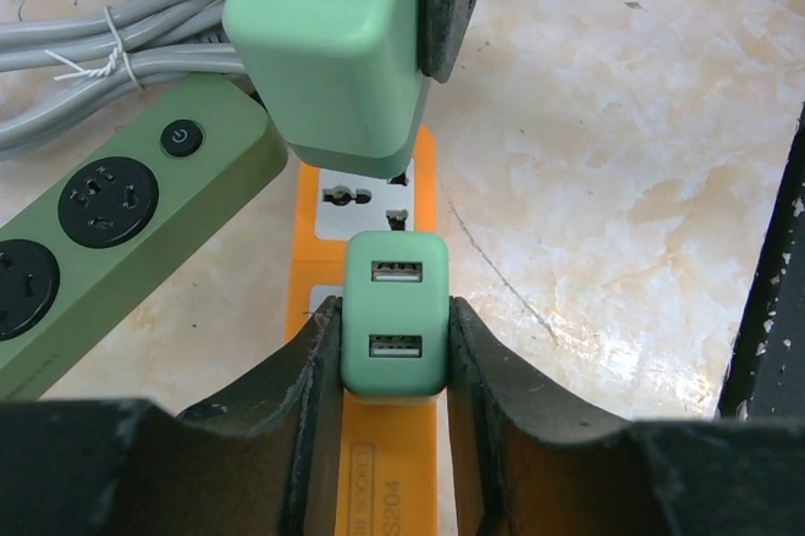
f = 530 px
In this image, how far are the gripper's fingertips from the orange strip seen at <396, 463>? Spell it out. Four centimetres.
